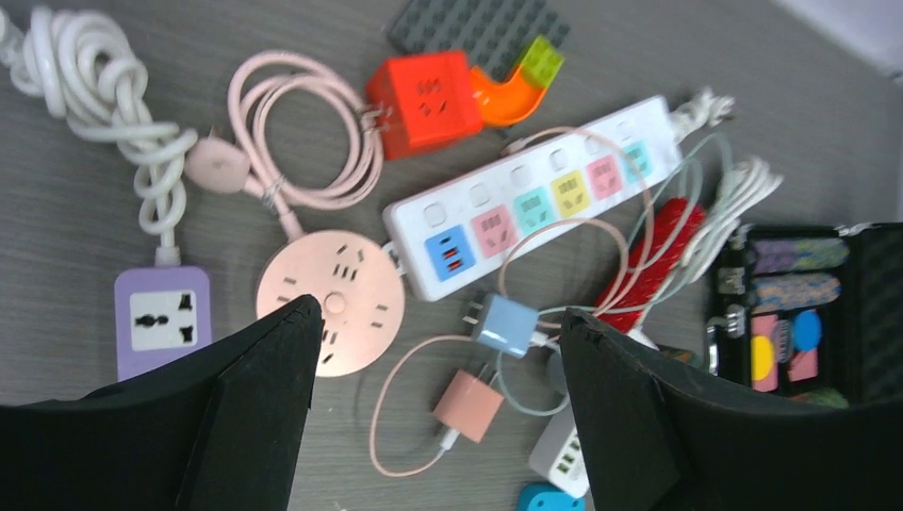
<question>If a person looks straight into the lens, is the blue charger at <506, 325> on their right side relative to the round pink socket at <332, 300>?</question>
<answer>no</answer>
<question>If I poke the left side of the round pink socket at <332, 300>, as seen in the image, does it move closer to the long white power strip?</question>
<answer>yes</answer>
